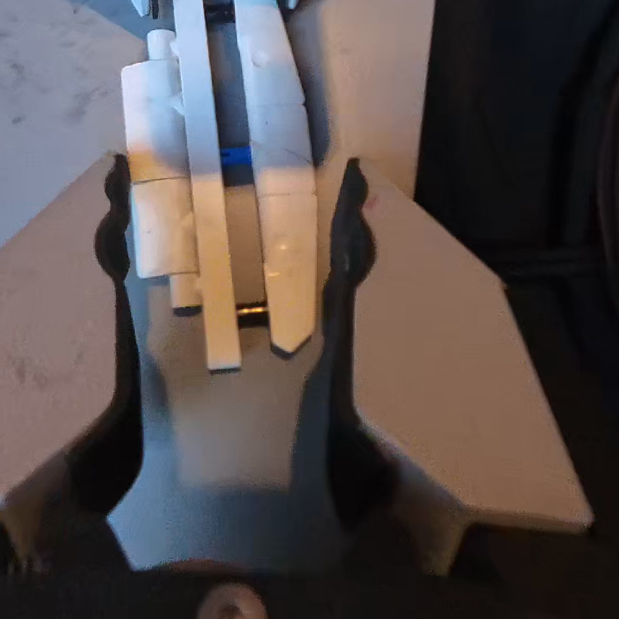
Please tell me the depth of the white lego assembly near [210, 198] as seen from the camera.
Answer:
14.1 centimeters.
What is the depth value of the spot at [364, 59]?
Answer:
15.3 centimeters.
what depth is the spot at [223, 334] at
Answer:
14.2 centimeters.
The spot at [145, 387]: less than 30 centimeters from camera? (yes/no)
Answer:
Yes.
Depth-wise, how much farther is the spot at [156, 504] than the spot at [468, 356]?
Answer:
6.1 centimeters.
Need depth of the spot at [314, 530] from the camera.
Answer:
15.2 centimeters.
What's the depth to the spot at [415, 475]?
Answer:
7.1 centimeters.
